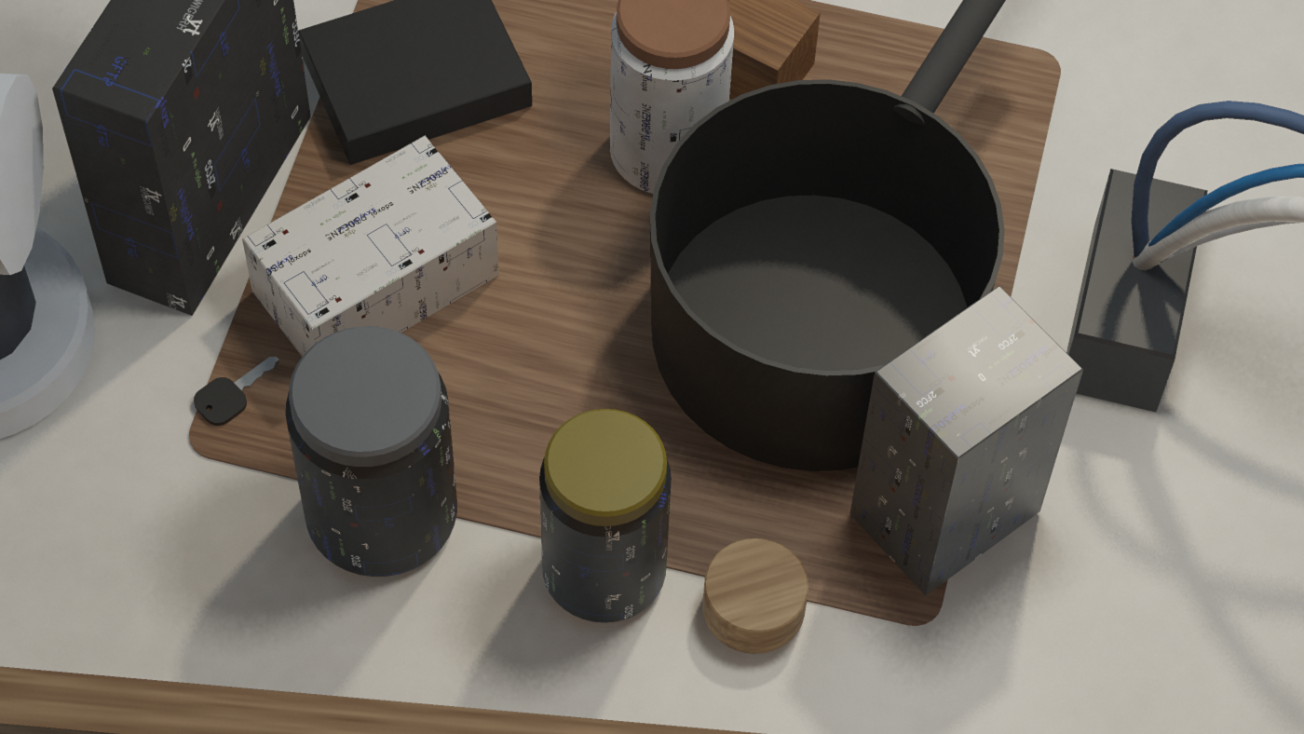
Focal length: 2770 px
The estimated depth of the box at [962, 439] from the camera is 1.43 m.
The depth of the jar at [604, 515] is 1.44 m.
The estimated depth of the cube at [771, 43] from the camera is 1.70 m.
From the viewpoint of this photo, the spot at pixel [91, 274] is 1.67 m away.
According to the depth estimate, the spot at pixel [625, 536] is 1.46 m from the camera.
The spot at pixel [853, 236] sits 1.69 m from the camera.
